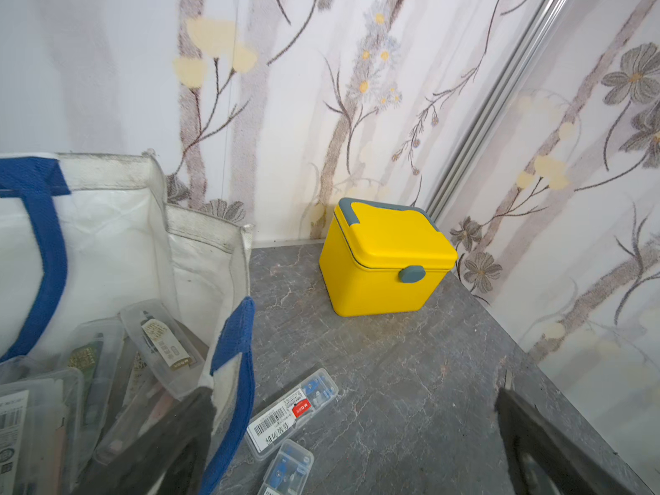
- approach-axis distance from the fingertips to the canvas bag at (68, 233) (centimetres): 16.2
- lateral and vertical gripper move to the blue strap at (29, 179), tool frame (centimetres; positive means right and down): [-24.2, -3.3]
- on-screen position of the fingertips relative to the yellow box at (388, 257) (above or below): below
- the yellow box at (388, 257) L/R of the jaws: right
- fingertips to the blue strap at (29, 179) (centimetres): 28.3
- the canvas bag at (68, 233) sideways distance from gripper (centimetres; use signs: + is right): -25.3
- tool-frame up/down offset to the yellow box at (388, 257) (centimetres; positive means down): 12.6
